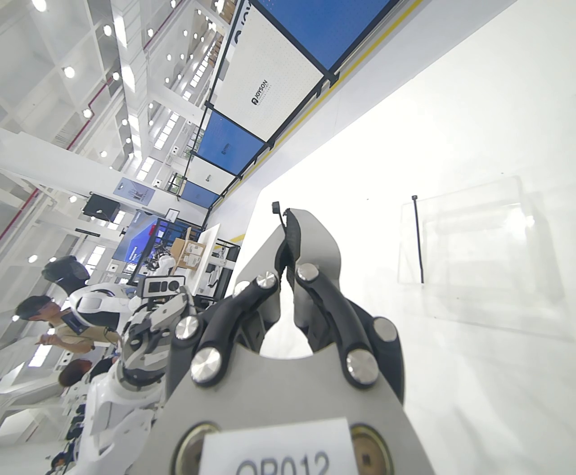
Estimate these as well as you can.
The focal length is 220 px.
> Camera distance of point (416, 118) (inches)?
12.3 inches
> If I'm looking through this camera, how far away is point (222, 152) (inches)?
143.4 inches
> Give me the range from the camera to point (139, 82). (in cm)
469.8 centimetres
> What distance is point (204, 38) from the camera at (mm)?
5309 millimetres
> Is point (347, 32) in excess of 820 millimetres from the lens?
yep
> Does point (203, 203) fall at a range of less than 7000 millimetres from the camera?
yep
